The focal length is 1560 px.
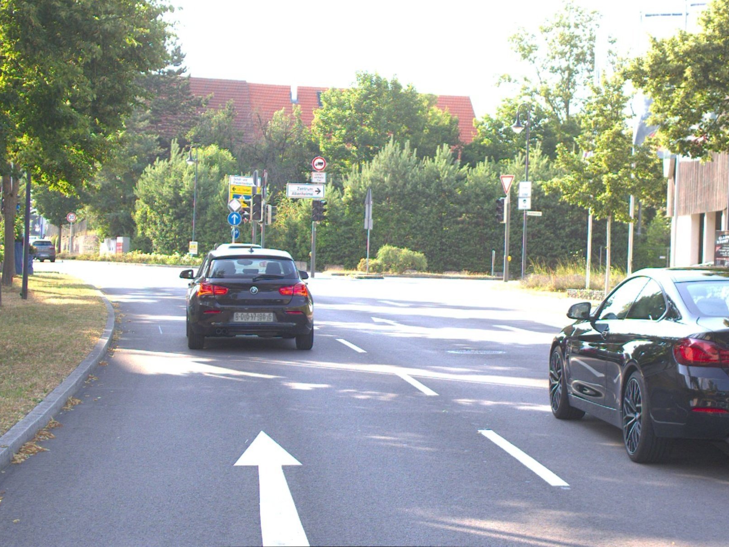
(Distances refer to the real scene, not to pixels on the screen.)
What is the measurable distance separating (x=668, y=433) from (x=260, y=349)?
1220 centimetres

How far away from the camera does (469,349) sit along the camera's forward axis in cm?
2302

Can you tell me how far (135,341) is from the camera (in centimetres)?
2360

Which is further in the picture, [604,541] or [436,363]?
[436,363]

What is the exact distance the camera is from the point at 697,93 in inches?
1001

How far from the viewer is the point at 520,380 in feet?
59.2

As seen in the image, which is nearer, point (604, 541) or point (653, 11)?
point (604, 541)

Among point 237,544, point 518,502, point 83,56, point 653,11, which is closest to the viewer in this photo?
point 237,544

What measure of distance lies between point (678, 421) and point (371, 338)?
15050mm

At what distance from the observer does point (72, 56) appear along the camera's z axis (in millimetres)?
18284

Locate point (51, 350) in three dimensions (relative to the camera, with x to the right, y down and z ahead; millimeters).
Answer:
(-3888, 948, 19358)

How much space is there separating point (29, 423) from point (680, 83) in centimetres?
1501

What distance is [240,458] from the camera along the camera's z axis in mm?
11010

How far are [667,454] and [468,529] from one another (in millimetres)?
2368

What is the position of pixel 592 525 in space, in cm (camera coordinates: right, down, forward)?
(125, 137, 858)

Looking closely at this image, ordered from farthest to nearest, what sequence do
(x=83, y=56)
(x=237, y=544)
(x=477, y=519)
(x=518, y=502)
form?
(x=83, y=56)
(x=518, y=502)
(x=477, y=519)
(x=237, y=544)

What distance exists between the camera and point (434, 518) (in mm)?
8763

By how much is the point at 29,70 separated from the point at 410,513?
1429 cm

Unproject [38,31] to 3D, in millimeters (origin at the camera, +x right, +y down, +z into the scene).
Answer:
(-3805, -2803, 18143)

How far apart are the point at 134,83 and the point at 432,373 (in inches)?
491

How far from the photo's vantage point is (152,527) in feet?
27.6

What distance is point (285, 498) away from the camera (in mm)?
9435

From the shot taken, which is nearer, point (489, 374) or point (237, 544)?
point (237, 544)
